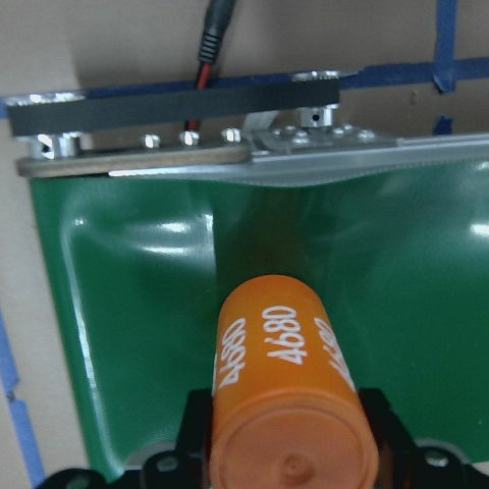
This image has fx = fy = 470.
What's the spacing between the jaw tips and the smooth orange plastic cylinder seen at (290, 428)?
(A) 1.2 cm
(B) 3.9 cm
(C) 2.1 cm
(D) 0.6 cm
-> (B)
